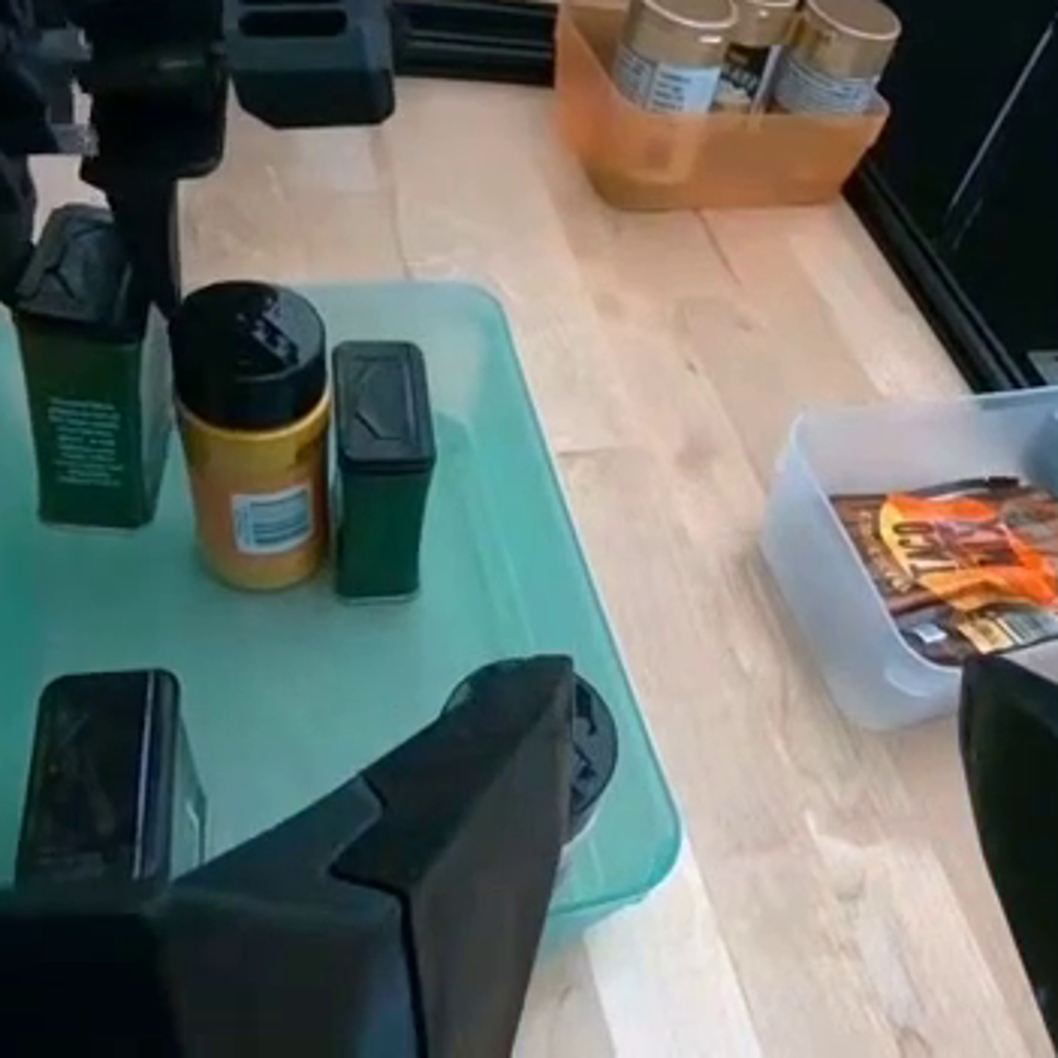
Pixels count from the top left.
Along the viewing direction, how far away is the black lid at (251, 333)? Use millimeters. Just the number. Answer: 291
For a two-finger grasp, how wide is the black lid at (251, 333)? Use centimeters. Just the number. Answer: 4.1
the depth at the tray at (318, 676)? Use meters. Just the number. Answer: 0.349
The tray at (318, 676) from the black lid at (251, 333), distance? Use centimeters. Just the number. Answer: 12.6
